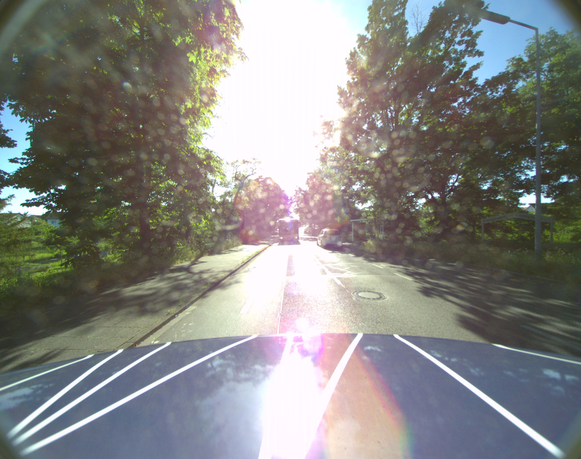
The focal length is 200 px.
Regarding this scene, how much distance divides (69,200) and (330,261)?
10.4m

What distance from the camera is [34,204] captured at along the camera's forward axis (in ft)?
22.2

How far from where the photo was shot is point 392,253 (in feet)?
39.2

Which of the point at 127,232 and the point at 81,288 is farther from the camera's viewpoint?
the point at 127,232

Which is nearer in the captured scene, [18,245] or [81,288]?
[81,288]

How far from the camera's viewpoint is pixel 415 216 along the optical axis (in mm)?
31109

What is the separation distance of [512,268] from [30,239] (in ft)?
65.1

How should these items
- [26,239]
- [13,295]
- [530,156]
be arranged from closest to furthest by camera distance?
[13,295] → [26,239] → [530,156]

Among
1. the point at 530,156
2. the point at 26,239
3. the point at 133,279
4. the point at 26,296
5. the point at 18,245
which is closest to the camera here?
the point at 26,296

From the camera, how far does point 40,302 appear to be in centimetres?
425

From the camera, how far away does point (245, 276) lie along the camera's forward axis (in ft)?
24.9

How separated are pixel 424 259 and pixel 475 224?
1772 centimetres

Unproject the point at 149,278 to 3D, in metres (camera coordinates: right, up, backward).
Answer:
(-4.85, -1.58, -6.95)

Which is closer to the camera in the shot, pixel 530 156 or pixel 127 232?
pixel 127 232

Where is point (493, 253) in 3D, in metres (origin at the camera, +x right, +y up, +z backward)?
(8.81, -0.94, -8.90)

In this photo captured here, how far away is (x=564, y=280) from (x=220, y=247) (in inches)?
640

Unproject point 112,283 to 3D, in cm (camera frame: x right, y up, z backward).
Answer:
(-495, -142, -564)

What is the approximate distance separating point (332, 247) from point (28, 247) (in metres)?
15.6

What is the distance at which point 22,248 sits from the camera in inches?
329

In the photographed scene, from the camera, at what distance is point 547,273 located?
19.5 feet

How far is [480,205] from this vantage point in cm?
1698

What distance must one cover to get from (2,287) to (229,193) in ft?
72.5

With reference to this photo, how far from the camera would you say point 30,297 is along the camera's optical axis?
13.8ft
